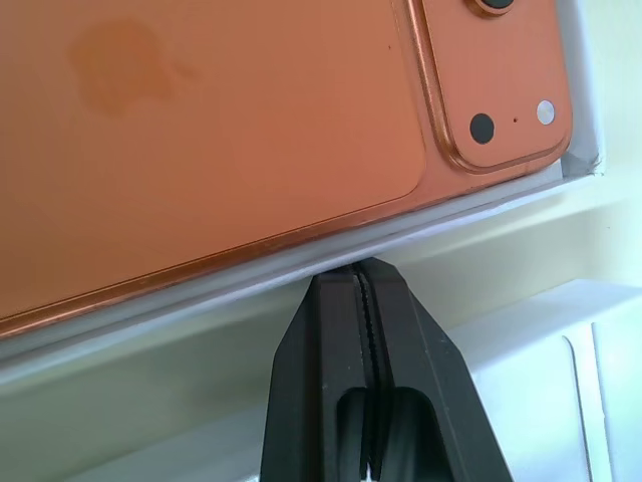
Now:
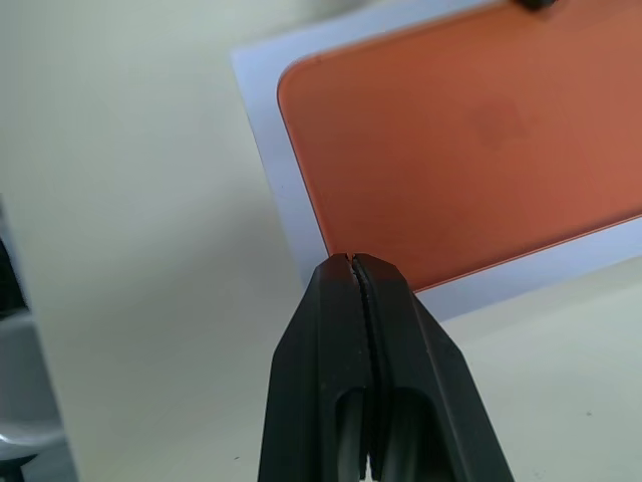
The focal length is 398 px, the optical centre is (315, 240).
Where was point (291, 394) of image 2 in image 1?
on the gripper
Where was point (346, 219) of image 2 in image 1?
out of view
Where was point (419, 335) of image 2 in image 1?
on the gripper
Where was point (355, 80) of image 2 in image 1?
out of view
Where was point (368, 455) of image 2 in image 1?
on the gripper
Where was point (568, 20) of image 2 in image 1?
out of view
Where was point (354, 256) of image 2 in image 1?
on the gripper
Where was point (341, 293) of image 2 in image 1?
on the gripper
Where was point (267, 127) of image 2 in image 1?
out of view
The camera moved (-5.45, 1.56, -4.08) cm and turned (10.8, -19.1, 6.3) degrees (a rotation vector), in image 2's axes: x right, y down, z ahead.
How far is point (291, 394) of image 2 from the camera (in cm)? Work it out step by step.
In image 1: it moves with the camera, so can't triangulate
Estimated depth ≈ 5.9 cm
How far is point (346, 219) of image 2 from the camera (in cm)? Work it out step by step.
In image 1: out of view, so can't triangulate
Estimated depth ≈ 10.4 cm
